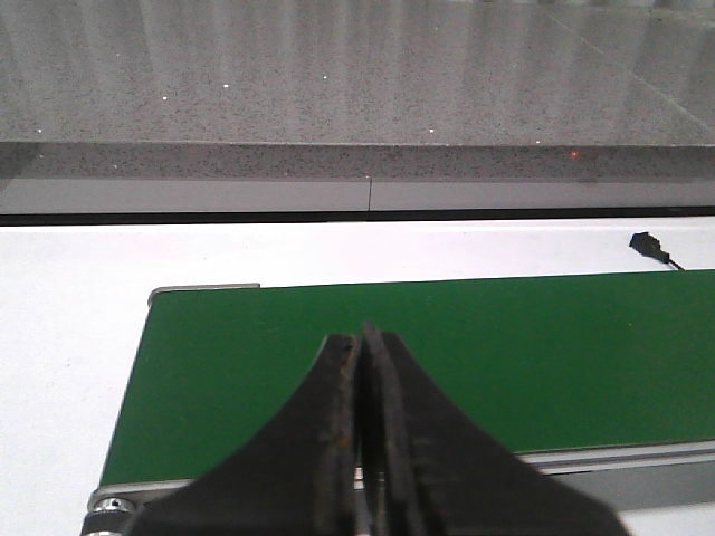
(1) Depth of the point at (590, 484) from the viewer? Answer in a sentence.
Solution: From the lens, the point at (590, 484) is about 0.325 m away.
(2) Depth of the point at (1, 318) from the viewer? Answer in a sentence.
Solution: From the lens, the point at (1, 318) is about 0.465 m away.
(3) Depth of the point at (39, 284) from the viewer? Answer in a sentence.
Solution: From the lens, the point at (39, 284) is about 0.504 m away.
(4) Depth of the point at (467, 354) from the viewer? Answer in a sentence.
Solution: From the lens, the point at (467, 354) is about 0.364 m away.
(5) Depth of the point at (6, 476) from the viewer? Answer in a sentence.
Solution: From the lens, the point at (6, 476) is about 0.354 m away.
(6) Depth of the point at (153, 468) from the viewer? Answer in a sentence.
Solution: From the lens, the point at (153, 468) is about 0.289 m away.
